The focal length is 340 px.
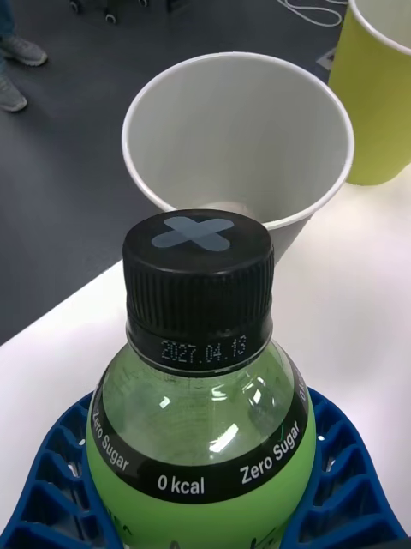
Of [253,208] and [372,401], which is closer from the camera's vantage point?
[372,401]

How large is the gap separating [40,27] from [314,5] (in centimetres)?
154.6

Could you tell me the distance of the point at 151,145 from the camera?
35.4cm

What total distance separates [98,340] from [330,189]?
34.7 centimetres

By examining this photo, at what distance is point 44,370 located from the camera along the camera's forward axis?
1.460ft

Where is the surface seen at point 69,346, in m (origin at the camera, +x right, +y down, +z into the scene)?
(-0.183, 0.095, 0.457)

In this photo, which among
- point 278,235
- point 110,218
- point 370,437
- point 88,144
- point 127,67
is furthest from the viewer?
point 127,67

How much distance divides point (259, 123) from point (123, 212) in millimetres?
1070

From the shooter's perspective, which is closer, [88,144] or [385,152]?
[385,152]

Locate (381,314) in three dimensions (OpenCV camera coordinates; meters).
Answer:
(0.248, 0.053, 0.468)

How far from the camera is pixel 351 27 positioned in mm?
378

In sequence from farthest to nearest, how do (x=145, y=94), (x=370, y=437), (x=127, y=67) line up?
(x=127, y=67) → (x=370, y=437) → (x=145, y=94)

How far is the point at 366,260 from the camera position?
1.643 ft

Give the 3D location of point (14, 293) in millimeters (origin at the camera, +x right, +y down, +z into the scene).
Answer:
(-706, 64, 1241)

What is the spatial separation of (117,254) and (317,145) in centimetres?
107.0

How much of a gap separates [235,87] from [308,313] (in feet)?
0.985

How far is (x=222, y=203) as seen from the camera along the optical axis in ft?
1.732

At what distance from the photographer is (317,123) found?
1.122 feet

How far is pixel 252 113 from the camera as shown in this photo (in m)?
0.391

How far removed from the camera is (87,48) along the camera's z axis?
177.3 centimetres

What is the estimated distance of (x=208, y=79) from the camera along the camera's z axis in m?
0.355

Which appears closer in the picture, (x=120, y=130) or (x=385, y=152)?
(x=385, y=152)

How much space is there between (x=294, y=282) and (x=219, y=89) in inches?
10.66
